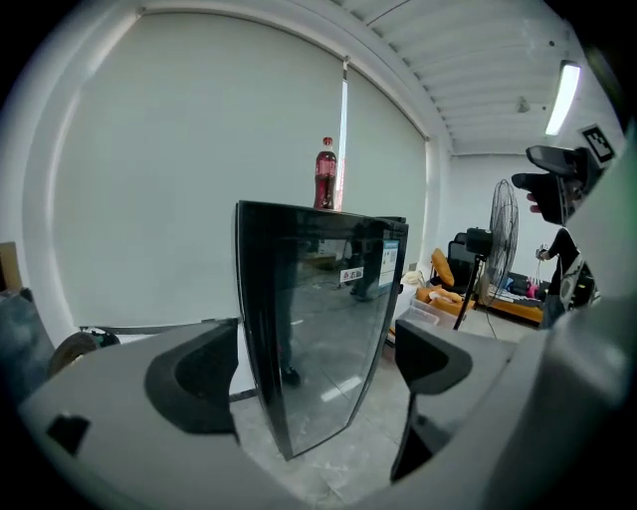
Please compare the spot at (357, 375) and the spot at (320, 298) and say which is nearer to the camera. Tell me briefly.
The spot at (320, 298), I think.
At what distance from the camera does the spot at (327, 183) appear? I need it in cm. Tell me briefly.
Looks like 39.0 cm.
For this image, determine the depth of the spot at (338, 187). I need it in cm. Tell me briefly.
I'd estimate 96.7 cm.
